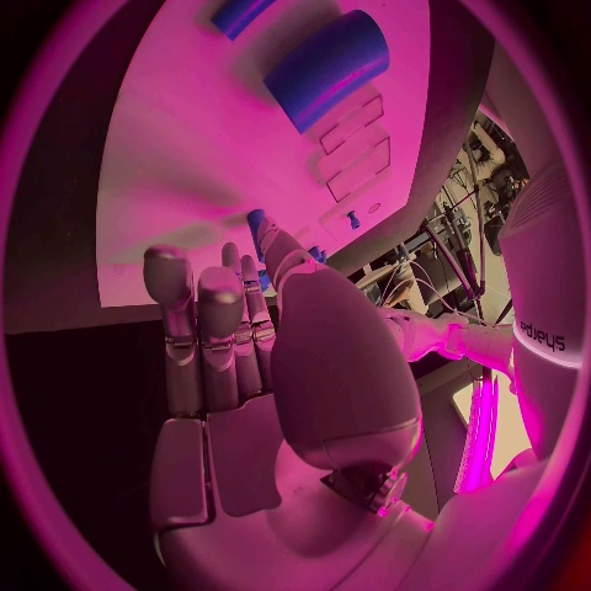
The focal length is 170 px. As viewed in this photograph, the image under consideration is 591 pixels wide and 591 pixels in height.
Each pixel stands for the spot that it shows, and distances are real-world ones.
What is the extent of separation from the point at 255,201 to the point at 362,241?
1.087 feet

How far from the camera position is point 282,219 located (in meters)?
0.19

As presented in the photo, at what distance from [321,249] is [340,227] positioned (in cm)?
5.7

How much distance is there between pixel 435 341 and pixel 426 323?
6.5 centimetres

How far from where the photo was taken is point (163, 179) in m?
0.08

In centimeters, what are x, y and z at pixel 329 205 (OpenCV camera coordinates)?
(4.9, -9.3, 19.7)

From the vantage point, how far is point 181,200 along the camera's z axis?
10.3cm

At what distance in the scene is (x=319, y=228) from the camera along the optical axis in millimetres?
236

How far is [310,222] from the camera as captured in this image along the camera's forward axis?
0.706ft

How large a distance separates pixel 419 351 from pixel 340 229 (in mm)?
328

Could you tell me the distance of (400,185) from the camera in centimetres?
21.1

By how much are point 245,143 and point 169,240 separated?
0.10 m

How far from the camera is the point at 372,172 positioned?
0.14 metres

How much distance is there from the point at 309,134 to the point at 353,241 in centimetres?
29.4

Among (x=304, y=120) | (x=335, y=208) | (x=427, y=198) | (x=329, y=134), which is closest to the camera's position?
(x=304, y=120)

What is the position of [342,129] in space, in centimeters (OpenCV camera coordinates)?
(3.9, -9.9, 9.6)

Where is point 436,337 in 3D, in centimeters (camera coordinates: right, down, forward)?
(42.2, 9.9, 36.4)

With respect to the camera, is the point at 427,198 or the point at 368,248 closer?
the point at 427,198

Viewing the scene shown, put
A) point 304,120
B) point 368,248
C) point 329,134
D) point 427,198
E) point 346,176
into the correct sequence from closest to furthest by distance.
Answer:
point 304,120
point 329,134
point 346,176
point 427,198
point 368,248

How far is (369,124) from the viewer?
3.69 inches

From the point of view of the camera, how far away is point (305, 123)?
6.7 cm

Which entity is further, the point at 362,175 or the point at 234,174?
the point at 362,175

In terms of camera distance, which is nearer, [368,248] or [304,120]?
[304,120]
